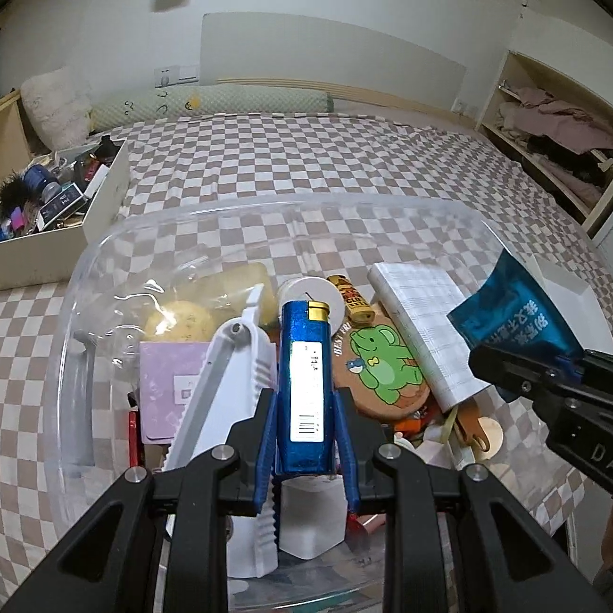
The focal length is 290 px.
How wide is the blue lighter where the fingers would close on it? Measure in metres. about 0.02 m
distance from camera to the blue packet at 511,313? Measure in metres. about 0.11 m
